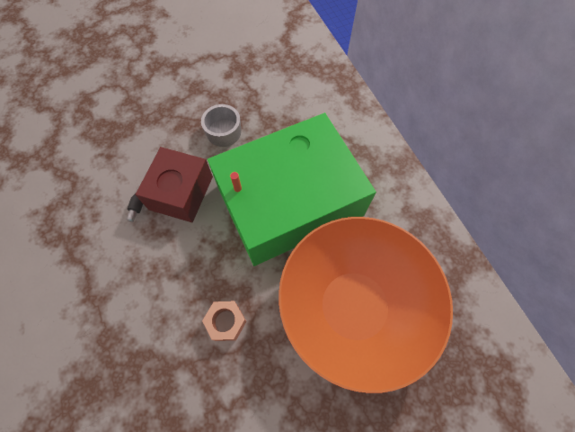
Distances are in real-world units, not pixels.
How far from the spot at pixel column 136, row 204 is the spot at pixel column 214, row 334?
0.18 metres

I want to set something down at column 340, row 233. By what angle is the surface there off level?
57 deg

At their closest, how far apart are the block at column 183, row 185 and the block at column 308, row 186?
0.01 metres

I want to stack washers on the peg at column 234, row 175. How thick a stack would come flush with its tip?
0.03 metres

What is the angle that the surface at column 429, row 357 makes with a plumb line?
21 deg

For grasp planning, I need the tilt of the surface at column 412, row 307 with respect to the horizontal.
44 deg

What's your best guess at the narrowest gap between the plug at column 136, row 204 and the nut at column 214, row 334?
0.15 metres

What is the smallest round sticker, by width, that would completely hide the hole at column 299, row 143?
0.02 metres

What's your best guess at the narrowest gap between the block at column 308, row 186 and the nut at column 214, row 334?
0.05 metres

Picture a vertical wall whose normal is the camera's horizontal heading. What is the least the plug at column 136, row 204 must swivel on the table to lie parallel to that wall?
81 deg

